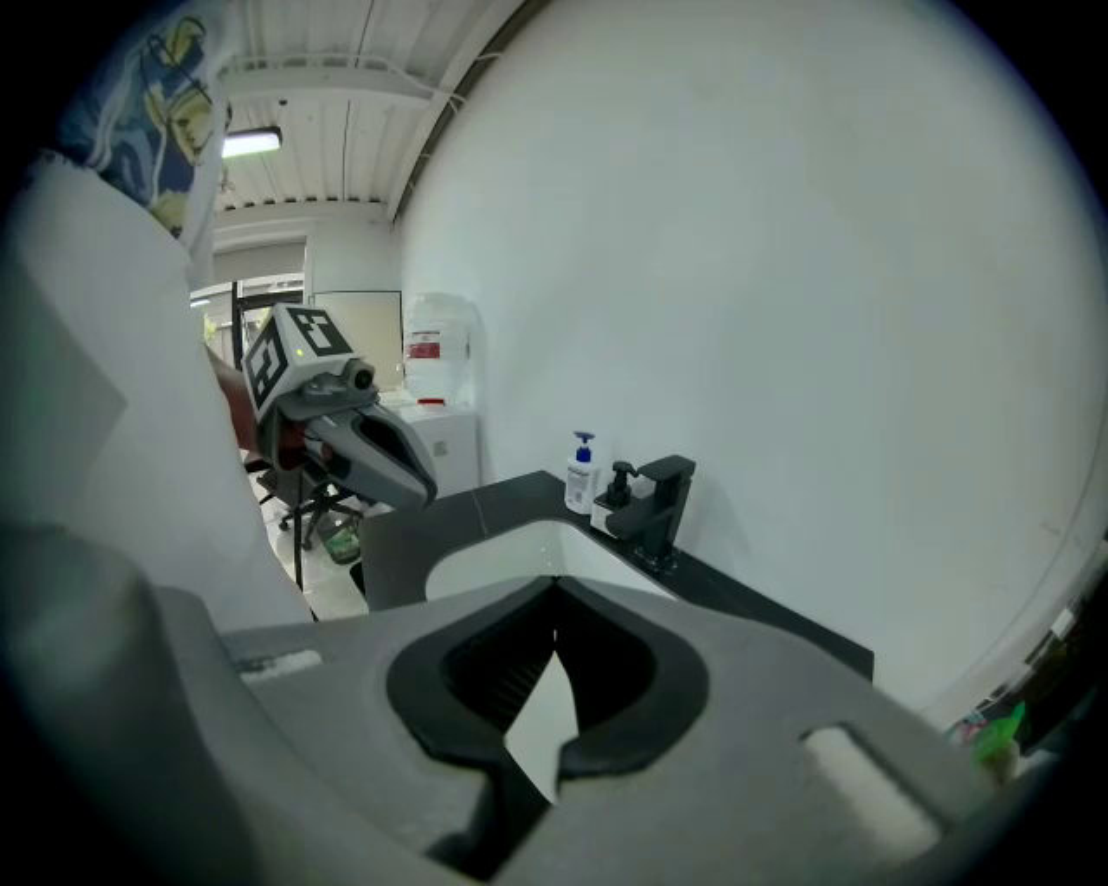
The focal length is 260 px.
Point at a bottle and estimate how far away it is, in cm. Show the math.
Pixel: (582, 471)
Opposite edges: (578, 512), (586, 433)
Size in the image = sqrt((586 - 578)**2 + (512 - 433)**2) = 79 px
Actual size ~ 16.4 cm
Distance = focal length * actual size / size in the image = 260 * 16.4 / 79 = 54.0 cm
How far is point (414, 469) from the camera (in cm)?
18.9
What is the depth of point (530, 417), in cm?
72.8
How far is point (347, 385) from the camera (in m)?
0.17
